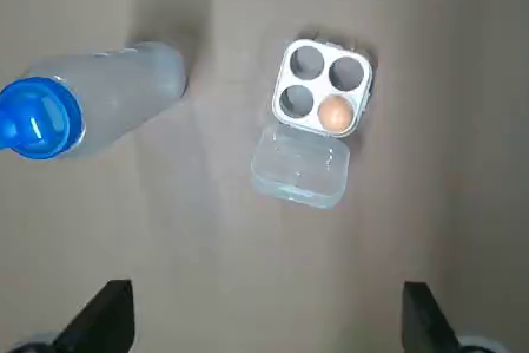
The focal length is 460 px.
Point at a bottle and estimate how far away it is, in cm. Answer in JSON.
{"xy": [72, 104], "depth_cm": 34.8}
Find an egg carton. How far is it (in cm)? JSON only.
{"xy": [318, 71], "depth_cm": 53.6}
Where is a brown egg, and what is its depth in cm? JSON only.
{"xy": [336, 112], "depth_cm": 51.6}
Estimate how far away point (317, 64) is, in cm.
53.7
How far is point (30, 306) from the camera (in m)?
0.676
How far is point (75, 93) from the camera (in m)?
0.356
